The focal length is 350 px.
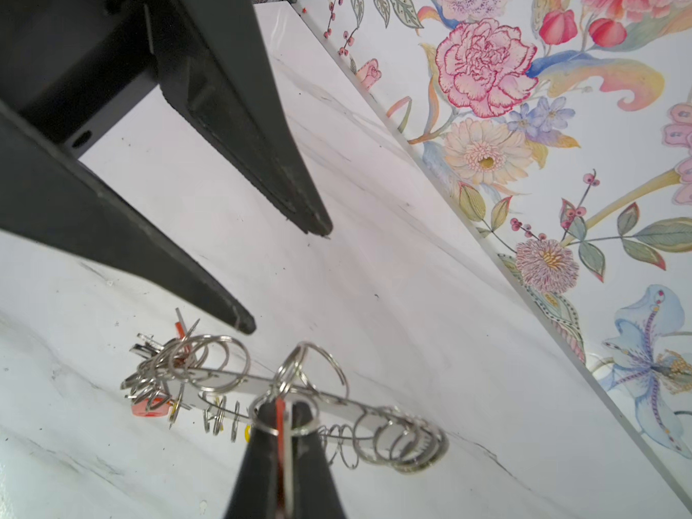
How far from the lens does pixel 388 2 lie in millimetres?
618

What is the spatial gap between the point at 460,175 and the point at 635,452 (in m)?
0.443

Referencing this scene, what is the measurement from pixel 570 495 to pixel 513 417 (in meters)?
0.096

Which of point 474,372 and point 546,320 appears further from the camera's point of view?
point 546,320

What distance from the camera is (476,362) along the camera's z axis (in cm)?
53.6

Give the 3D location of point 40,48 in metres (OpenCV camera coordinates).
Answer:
(-0.060, -0.039, 0.055)

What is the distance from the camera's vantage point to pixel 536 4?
1.621 ft

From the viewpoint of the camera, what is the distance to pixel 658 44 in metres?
0.447

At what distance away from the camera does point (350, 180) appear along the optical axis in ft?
1.870

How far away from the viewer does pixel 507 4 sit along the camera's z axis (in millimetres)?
514

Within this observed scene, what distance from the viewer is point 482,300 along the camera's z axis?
58.8cm

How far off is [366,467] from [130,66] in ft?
1.392

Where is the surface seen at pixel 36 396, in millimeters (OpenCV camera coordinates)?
(-293, 123, 289)

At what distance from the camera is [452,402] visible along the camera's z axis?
1.617ft

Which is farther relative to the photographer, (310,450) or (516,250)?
(516,250)

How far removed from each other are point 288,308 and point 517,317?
37.4cm

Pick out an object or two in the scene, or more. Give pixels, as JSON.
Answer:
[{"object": "keyring", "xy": [284, 379]}, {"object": "keys", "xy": [150, 407]}]

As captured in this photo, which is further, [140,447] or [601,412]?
[601,412]
